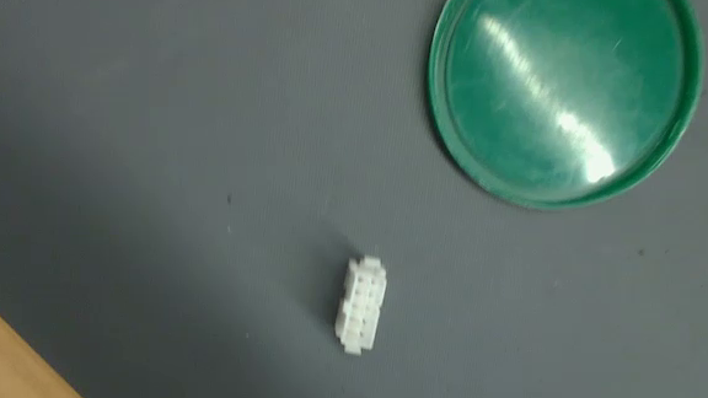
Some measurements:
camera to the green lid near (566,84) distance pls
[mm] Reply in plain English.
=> The range from the camera to the green lid near (566,84) is 237 millimeters.
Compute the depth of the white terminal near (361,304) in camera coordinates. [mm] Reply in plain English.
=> The camera is separated from the white terminal near (361,304) by 229 millimeters.
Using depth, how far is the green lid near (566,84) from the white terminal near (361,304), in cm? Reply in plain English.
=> Taking depth into account, the green lid near (566,84) and the white terminal near (361,304) are 9.5 centimeters apart.
